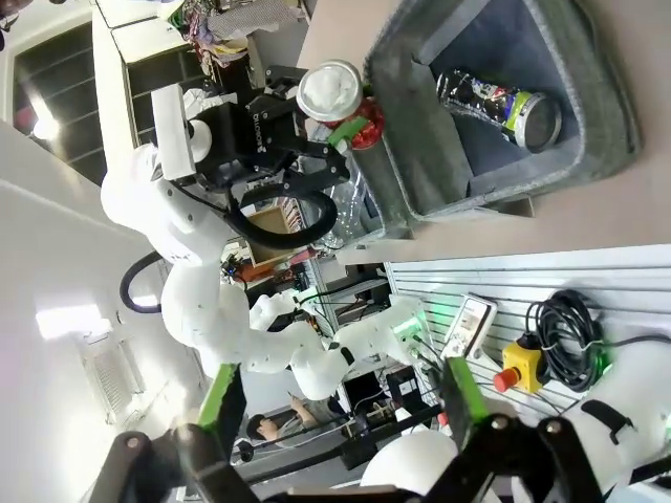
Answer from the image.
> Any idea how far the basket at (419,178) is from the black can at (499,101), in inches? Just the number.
6.8
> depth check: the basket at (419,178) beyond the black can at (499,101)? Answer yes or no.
Yes
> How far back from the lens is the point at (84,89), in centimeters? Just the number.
491.4
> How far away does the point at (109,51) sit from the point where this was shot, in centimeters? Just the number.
494.0
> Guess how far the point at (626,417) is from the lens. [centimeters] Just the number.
26.8
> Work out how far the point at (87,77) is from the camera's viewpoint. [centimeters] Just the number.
488.2
